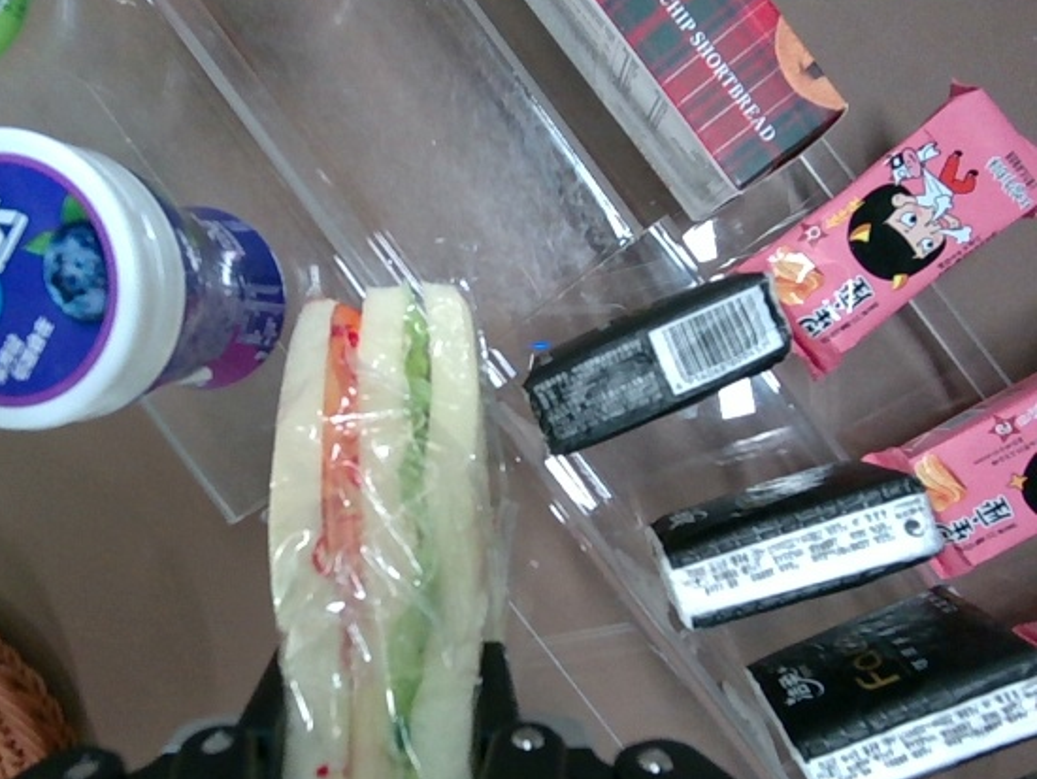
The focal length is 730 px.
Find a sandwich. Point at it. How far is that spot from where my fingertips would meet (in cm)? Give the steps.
Where the fingertips would meet: pixel (396, 675), depth: about 15.5 cm
Sandwich: pixel (381, 540), depth: about 13.2 cm
Forward = object depth - fingertip depth = 13.2 - 15.5 = -2.3 cm
Right of the fingertips: about -0.1 cm
Down from the fingertips: about -3.3 cm
Distance = sqrt(forward^2 + right^2 + down^2) = sqrt((-2.3)^2 + (-0.1)^2 + (-3.3)^2) = 4.0 cm
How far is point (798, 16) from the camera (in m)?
0.317
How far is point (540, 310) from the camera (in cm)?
33.9
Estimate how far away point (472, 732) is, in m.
0.123
